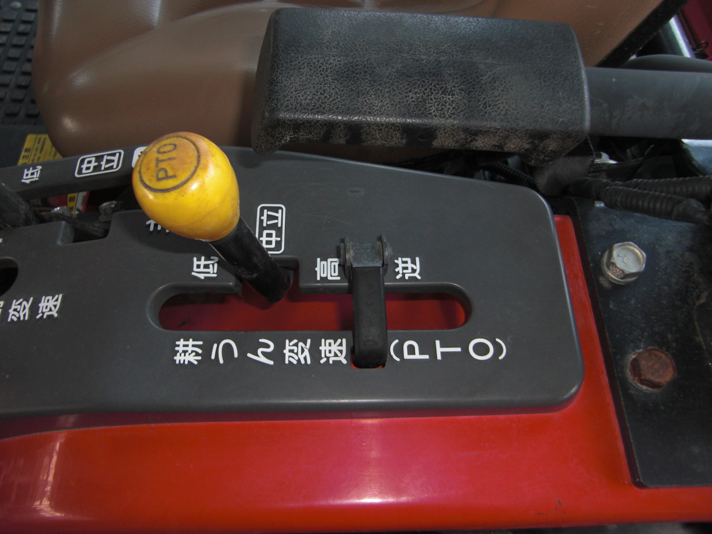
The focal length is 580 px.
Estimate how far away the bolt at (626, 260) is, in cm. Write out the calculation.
Edge pixels: (600, 263), (645, 263)
Actual size ≈ 2.3 cm
Size in pixels = 645 - 600 = 45 px
Depth = focal length * actual size / size in pixels = 580 * 2.3 / 45 = 29.6 cm
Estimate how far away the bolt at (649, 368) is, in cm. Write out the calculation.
Edge pixels: (628, 369), (676, 369)
Actual size ≈ 2.3 cm
Size in pixels = 676 - 628 = 48 px
Depth = focal length * actual size / size in pixels = 580 * 2.3 / 48 = 27.8 cm
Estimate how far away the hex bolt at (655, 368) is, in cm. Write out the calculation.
Edge pixels: (629, 368), (676, 368)
Actual size ≈ 2.3 cm
Size in pixels = 676 - 629 = 47 px
Depth = focal length * actual size / size in pixels = 580 * 2.3 / 47 = 28.4 cm
